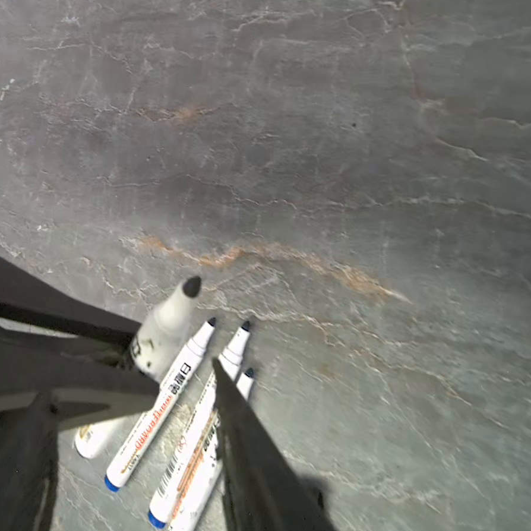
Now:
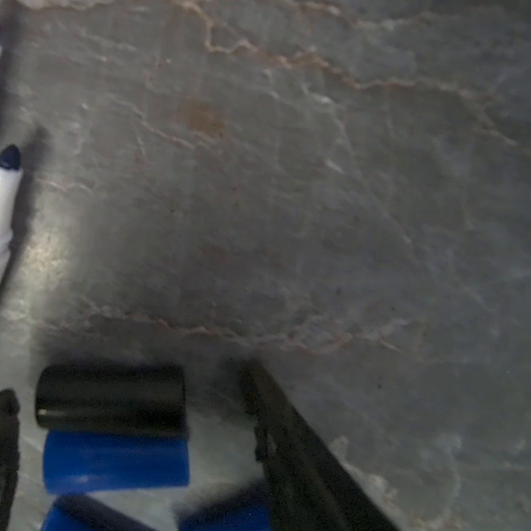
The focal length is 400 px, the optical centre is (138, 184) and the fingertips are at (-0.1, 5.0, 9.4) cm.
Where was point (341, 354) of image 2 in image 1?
[405, 506]
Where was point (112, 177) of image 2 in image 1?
[288, 388]
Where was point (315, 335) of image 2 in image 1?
[389, 491]
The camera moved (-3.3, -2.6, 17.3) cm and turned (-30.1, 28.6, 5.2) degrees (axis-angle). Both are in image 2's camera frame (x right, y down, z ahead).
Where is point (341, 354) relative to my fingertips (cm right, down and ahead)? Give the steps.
Same point in image 1: (405, 506)
Lens distortion: small
Without the rotation = (405, 506) rotated by (30.1, -28.6, -5.2) degrees = (158, 211)
Parallax in x = 158 - 341 = -183 px
Pixels from centre = 158 - 138 = 20 px
Depth = (focal length * move right - pixels from centre * move ahead) / parallax = (400 * (-3.3) - 20 * 17.3) / (-183) = (-1320 - 346) / (-183) = -1666 / (-183) = 9.1 cm
Right of the camera: about 4.6 cm
Down from the camera: about 3.6 cm
From the fingertips = (right, down, depth) - fingertips = (4.6, 3.6, 9.1) - (-0.1, 5.0, 9.4) = (4.7, -1.4, -0.3) cm
Between the fingers? maybe
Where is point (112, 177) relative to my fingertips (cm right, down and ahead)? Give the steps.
Same point in image 1: (288, 388)
Lens distortion: small
Without the rotation = (288, 388) rotated by (30.1, -28.6, -5.2) degrees = (79, 151)
Parallax in x = 79 - 112 = -33 px
Pixels from centre = 79 - 138 = -59 px
Depth = (focal length * move right - pixels from centre * move ahead) / parallax = (400 * (-3.3) - (-59) * 17.3) / (-33) = (-1320 - (-1020.7)) / (-33) = -299.3 / (-33) = 9.1 cm
Right of the camera = (x - centre x) * depth / focal length = (112 - 138) * 9.1 / 400 = -0.6 cm
Down from the camera = (y - centre y) * depth / focal length = (177 - 184) * 9.1 / 400 = -0.2 cm
From the fingertips = (right, down, depth) - fingertips = (-0.6, -0.2, 9.1) - (-0.1, 5.0, 9.4) = (-0.5, -5.2, -0.3) cm
Between the fingers? no
